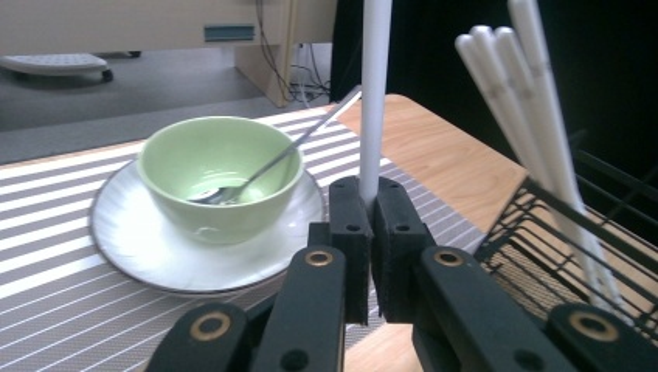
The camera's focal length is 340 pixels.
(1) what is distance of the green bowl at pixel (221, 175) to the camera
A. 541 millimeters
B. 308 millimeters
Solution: B
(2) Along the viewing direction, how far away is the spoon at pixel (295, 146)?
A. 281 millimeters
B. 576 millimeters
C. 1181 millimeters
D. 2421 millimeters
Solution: A
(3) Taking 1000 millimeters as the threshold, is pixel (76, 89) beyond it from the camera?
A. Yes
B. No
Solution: A
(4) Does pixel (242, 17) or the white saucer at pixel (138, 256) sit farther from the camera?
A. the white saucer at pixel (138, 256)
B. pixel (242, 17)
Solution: B
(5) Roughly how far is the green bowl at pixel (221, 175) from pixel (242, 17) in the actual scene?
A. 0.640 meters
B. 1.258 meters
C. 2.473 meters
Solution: B
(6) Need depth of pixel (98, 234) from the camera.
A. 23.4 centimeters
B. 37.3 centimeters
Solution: A
